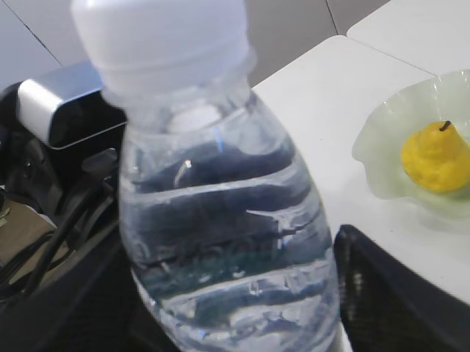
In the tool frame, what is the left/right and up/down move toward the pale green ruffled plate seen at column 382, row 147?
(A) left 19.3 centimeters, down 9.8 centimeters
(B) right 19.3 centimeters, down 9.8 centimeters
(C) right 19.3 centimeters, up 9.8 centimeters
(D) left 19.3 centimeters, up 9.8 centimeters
B
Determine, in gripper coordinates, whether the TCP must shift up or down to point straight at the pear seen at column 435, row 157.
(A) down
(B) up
A
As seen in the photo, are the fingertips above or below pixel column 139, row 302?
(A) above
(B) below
A
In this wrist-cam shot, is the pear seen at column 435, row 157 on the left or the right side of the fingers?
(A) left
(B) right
B
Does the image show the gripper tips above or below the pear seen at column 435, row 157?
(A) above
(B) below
B
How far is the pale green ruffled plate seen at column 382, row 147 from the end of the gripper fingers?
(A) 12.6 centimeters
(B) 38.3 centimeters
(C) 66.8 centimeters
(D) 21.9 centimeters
B
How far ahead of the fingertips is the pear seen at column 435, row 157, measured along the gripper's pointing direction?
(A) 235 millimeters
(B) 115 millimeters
A
